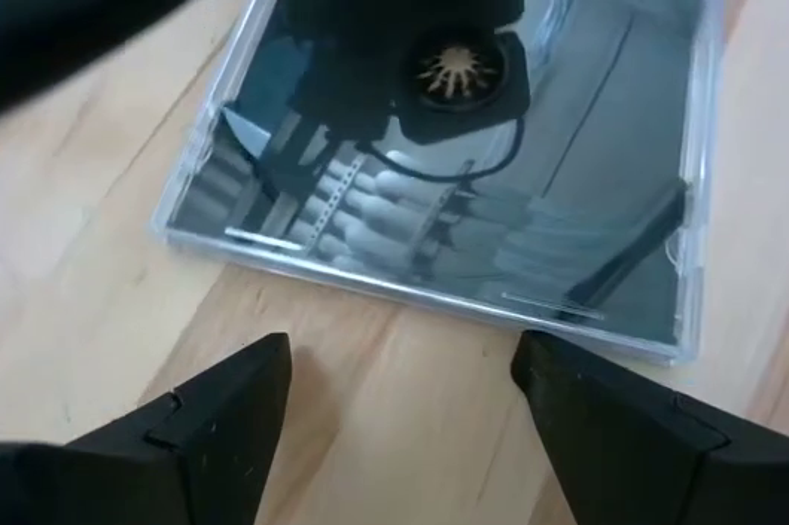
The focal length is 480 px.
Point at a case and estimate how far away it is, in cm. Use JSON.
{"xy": [447, 155], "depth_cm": 12.2}
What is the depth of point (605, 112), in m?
0.122
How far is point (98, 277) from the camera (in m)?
0.115
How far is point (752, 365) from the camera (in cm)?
10.9
